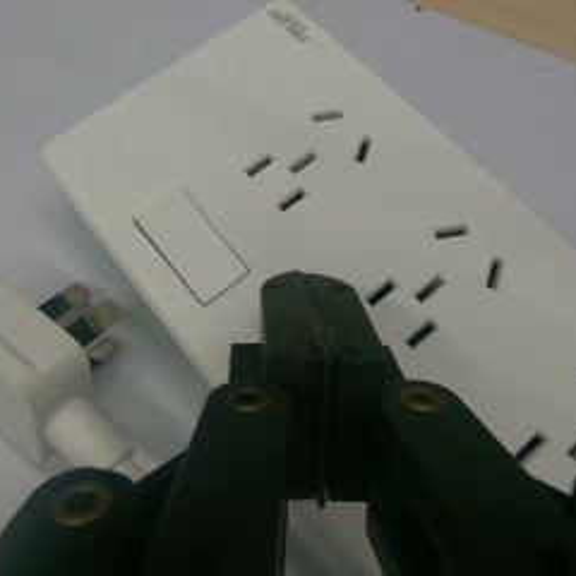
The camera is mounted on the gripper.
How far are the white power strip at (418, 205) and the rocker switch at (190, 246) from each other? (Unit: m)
Somewhere around 0.055 metres.
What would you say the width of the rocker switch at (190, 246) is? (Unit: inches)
I'd say 0.5 inches.
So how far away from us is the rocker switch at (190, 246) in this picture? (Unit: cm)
Looks like 12.4 centimetres.
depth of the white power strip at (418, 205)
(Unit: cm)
12.5 centimetres from the camera.
